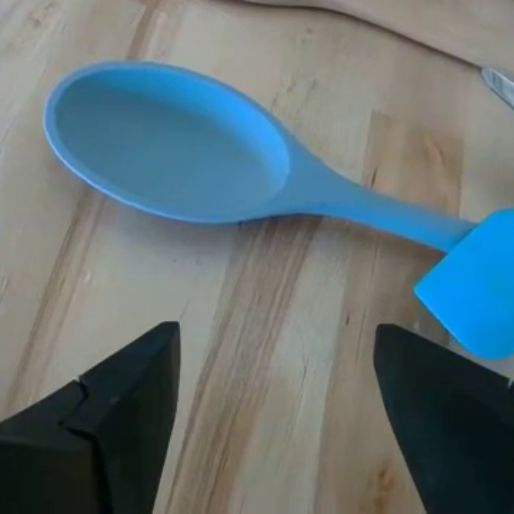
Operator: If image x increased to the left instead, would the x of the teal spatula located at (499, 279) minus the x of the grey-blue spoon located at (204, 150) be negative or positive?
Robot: Negative.
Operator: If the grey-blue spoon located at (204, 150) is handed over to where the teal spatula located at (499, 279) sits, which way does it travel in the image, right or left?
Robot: Right.
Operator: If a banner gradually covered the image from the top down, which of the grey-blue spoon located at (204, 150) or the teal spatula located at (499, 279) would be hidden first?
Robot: The grey-blue spoon.
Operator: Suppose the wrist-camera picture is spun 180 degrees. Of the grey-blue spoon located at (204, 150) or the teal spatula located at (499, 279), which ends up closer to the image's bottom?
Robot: The grey-blue spoon.
